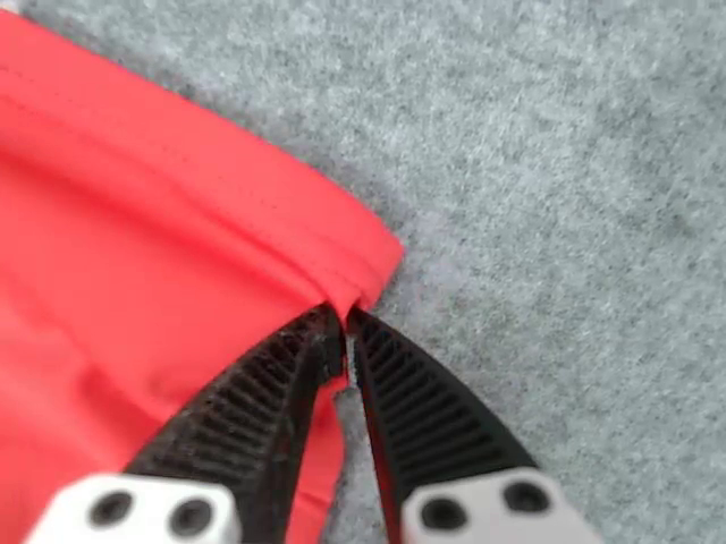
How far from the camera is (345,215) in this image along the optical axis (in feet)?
0.42

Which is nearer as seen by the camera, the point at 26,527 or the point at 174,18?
the point at 174,18

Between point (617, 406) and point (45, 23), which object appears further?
point (617, 406)

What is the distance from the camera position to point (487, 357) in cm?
14.2

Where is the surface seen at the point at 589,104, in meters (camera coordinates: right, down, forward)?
(0.058, -0.040, 0.129)

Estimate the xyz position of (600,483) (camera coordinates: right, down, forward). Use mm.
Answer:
(73, 66, 155)

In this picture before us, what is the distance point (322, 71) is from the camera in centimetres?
12.3

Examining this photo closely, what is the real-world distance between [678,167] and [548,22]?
5.1 cm

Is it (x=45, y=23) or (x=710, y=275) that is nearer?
(x=45, y=23)

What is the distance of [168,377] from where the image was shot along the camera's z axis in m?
0.14

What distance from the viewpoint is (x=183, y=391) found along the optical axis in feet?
0.46

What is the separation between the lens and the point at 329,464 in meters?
0.14

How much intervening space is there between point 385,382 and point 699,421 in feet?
0.36

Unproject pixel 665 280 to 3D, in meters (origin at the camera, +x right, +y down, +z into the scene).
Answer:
(0.084, 0.004, 0.142)

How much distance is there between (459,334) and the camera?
140mm

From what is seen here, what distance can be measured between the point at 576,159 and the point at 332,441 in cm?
9.8

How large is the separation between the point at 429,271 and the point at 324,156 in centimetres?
4.0

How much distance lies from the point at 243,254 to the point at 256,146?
27mm

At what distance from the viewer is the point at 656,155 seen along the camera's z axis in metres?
0.13

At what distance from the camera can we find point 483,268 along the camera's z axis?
0.447 feet
